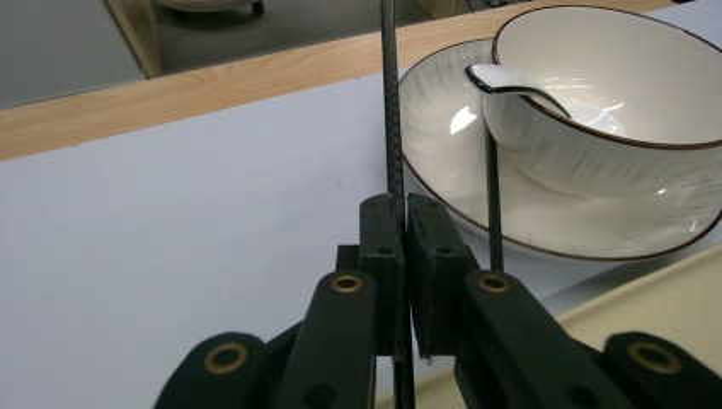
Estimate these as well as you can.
I need to know: is the point at (x=118, y=84) nearer the camera than the point at (x=372, y=188) is? Write 1 for yes and 0 for no. -> 0
I need to know: is the point at (x=131, y=178) nearer the camera than the point at (x=688, y=99) is? Write 1 for yes and 0 for no. -> 0
I need to know: is the point at (x=618, y=103) nearer the camera than the point at (x=150, y=62) is? Write 1 for yes and 0 for no. -> 1
